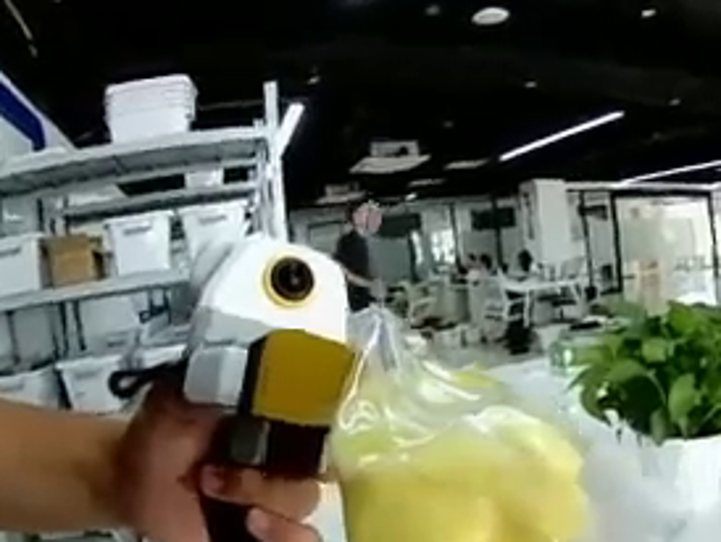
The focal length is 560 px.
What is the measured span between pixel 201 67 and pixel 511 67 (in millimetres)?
2436

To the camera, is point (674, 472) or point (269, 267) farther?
point (674, 472)

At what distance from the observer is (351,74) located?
4.331 metres

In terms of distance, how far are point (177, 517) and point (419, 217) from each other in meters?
6.186

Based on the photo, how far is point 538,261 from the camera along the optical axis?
19.078 ft

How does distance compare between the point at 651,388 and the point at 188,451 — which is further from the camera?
the point at 651,388

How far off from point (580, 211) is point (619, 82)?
6.000ft

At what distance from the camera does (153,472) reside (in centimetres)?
24.1

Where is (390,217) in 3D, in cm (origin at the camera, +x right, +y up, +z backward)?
(33.8, 62.0, -633.0)

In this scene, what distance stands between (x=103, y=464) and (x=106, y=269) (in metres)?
2.199

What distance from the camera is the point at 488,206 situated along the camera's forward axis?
6.318 m

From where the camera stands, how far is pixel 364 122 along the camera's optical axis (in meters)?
5.439

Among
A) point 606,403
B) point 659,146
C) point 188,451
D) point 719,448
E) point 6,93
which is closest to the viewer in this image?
point 188,451

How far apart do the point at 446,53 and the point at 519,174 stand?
102.48 inches

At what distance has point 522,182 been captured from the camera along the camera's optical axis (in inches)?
248.25

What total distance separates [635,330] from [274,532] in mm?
644

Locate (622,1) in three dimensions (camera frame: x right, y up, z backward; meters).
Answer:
(1.605, 1.813, -3.004)

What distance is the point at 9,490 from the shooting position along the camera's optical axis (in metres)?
0.249

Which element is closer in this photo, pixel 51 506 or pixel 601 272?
pixel 51 506

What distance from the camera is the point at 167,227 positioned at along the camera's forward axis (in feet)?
7.237

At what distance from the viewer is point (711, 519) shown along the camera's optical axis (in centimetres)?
61.8

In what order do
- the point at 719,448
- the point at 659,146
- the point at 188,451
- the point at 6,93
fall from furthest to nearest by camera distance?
the point at 659,146 → the point at 6,93 → the point at 719,448 → the point at 188,451

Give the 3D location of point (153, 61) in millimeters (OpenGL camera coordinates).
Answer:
(-1549, 1562, -3706)
